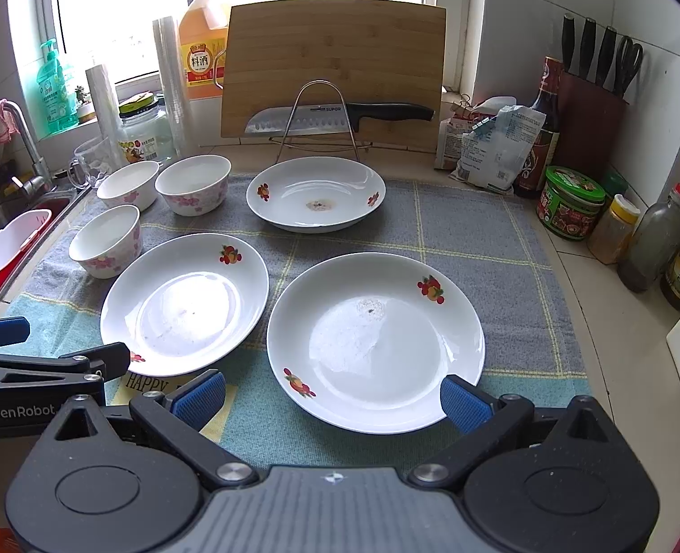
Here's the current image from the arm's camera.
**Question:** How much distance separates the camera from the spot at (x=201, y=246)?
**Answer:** around 13.8 inches

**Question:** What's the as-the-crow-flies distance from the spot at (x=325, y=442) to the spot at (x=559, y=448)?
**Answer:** around 8.0 inches

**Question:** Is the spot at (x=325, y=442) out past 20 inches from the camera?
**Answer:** no

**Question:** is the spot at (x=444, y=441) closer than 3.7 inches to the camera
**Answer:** no

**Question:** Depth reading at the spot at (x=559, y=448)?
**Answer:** around 2.1 inches

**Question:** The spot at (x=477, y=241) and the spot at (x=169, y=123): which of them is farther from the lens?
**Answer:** the spot at (x=169, y=123)

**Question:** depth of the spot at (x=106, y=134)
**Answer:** around 19.8 inches

